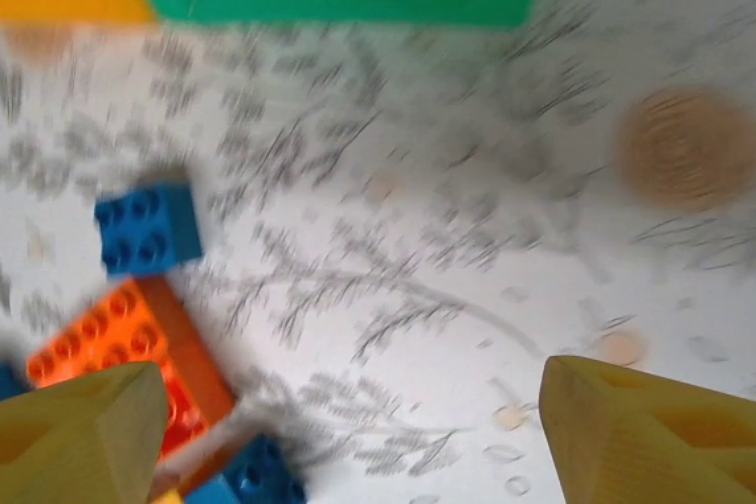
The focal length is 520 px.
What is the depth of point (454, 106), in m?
0.18
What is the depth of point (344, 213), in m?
0.19
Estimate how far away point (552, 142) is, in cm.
16.9
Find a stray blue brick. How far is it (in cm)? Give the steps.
Position in the image: (147, 228)
Endpoints: (101, 239), (195, 220)
Span in the image = √((195 − 101)² + (239 − 220)²) = 96 px
True span ≈ 3.6 cm
Distance from the camera = focal length × true span / span in the image = 520 × 3.6 / 96 = 19.5 cm
